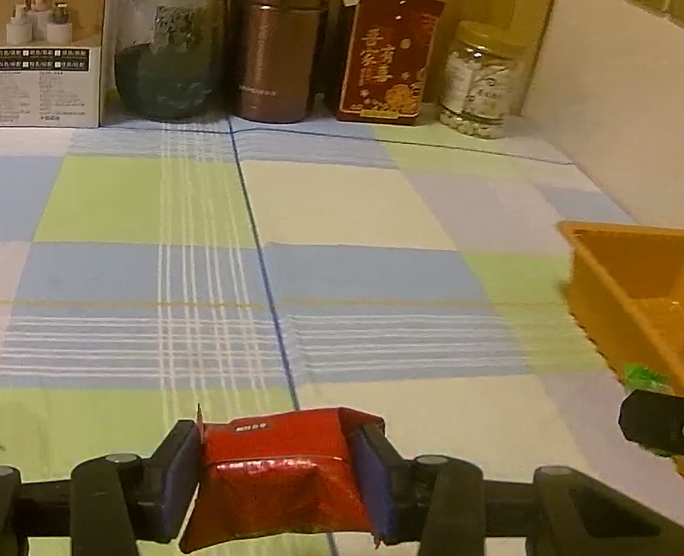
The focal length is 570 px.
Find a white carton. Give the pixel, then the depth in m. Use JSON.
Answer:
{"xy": [47, 43], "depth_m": 0.480}

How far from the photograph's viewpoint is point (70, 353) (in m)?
0.312

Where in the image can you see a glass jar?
[173,43]

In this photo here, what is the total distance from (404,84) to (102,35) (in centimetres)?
35.3

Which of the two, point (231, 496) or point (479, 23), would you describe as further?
point (479, 23)

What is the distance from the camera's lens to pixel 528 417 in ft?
1.140

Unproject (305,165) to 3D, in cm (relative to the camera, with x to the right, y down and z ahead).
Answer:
(-3.6, -11.3, 56.6)

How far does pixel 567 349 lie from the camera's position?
0.411 m

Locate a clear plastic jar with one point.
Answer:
[485,81]

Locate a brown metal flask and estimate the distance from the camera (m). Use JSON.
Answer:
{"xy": [283, 36], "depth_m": 0.583}

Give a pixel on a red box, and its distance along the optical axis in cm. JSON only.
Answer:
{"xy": [390, 59], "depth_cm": 63.8}

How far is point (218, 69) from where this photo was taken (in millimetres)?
593

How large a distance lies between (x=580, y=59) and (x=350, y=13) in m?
0.341

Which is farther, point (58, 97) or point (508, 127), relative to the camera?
point (508, 127)

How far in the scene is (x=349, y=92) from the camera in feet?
2.133

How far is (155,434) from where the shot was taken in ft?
0.931

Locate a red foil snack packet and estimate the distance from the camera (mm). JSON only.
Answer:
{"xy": [283, 481], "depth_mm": 133}

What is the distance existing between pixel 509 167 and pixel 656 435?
0.538 m

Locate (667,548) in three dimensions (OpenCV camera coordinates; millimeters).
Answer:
(48, 37, 65)

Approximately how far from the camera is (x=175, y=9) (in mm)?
525

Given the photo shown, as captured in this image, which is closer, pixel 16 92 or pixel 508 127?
pixel 16 92

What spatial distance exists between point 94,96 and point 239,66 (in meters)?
0.167

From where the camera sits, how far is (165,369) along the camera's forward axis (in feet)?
1.056
